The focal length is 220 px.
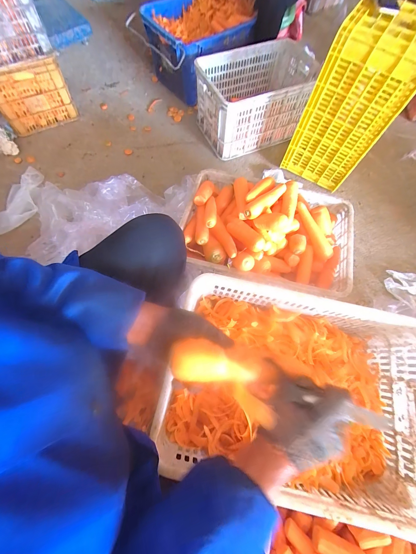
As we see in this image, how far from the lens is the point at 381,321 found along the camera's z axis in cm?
56.1

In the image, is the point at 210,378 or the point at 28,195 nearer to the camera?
the point at 210,378

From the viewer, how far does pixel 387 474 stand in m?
0.558

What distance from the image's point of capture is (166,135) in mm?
1206

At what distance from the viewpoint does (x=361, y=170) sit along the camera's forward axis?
4.008 ft

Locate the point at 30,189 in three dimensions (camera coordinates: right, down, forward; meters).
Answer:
(-0.827, -0.407, 1.025)

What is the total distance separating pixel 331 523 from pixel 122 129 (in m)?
1.711

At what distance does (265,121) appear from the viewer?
1.043 meters

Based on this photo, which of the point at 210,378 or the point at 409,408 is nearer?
the point at 210,378

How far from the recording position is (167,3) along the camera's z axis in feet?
3.572

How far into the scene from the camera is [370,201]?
1135 mm

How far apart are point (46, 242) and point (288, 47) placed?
1437mm

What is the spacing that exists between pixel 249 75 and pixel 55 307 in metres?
1.438

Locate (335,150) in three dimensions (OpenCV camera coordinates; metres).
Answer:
(0.542, -0.536, 0.934)

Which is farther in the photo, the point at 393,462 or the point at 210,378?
the point at 393,462

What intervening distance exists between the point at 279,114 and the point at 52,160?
1215mm

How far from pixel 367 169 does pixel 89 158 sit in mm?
1507

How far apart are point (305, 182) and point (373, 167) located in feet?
1.435

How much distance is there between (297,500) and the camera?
1.351 feet

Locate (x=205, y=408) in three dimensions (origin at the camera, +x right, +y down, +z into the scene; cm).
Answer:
(-0.6, 32.0, 53.5)

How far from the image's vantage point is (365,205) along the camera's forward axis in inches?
44.24

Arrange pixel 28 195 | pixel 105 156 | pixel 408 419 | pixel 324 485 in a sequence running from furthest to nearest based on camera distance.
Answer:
1. pixel 105 156
2. pixel 28 195
3. pixel 408 419
4. pixel 324 485

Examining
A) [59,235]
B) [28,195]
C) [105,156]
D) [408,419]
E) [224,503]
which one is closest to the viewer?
[224,503]
